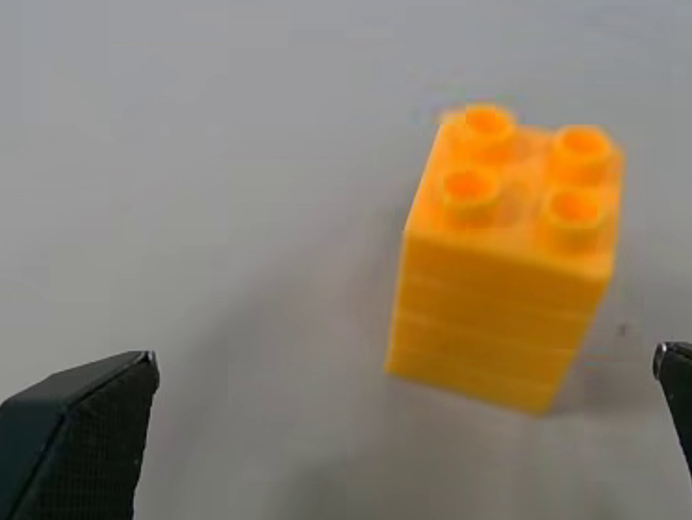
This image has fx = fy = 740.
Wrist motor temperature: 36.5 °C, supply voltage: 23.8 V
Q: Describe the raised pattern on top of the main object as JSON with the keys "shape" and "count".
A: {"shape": "round hollow studs", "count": 4}
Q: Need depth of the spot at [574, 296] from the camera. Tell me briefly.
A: It's roughly 116mm from the lens.
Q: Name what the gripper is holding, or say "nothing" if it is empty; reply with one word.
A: Nothing
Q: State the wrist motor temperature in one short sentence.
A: The wrist motor temperature is 36.5 °C.
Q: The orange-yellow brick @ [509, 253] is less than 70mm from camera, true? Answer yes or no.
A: no
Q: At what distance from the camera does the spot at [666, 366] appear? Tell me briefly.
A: Somewhere near 98mm.
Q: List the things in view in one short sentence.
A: An orange-yellow toy brick block sits on a grey surface, with two dark gripper fingers at the edges.
